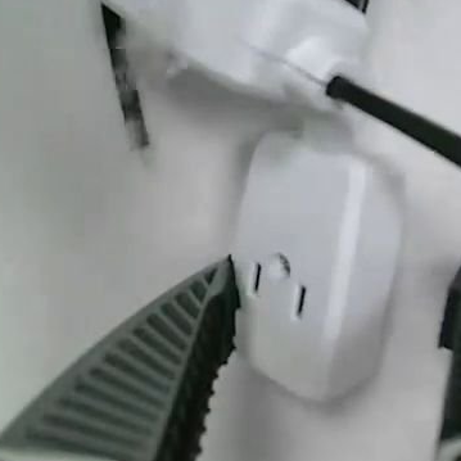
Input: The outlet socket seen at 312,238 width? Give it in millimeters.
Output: roughly 40mm
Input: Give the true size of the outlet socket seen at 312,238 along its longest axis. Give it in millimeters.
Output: Probably 58mm.
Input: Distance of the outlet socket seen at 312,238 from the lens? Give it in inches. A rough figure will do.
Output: Estimated at 5in.
